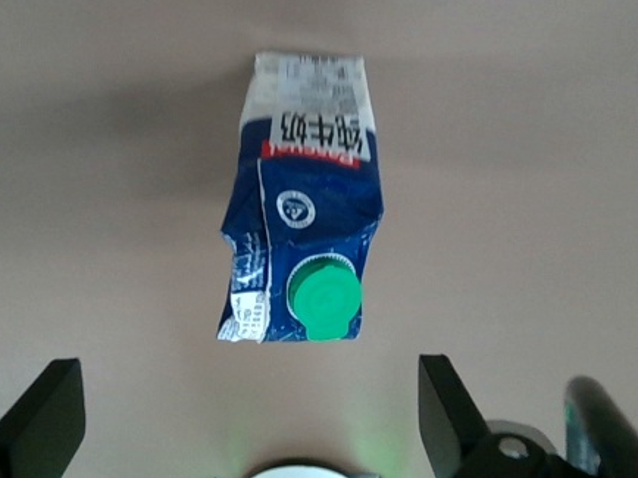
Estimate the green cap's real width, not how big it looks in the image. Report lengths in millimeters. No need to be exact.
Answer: 30 mm
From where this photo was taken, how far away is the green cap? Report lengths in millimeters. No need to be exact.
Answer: 237 mm
